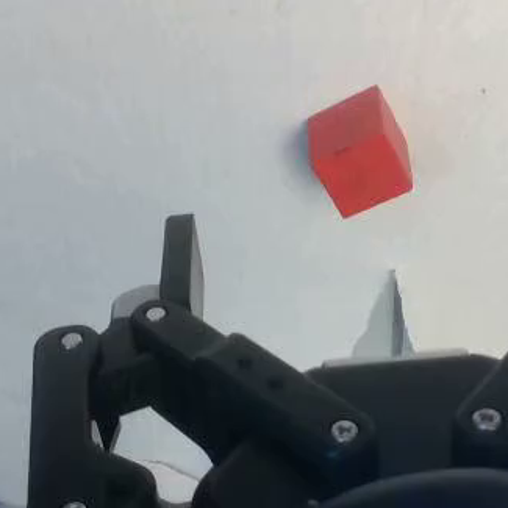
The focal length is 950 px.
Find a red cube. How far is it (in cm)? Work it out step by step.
Position in the image: (358, 150)
Endpoints: (334, 105), (382, 201)
Size in the image = √((382 - 334)² + (201 - 105)²) = 107 px
Actual size ≈ 6.8 cm
Depth = focal length × actual size / size in the image = 950 × 6.8 / 107 = 60.4 cm
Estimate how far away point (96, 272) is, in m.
0.71
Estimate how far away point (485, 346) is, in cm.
74.9
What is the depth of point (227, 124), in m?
0.61
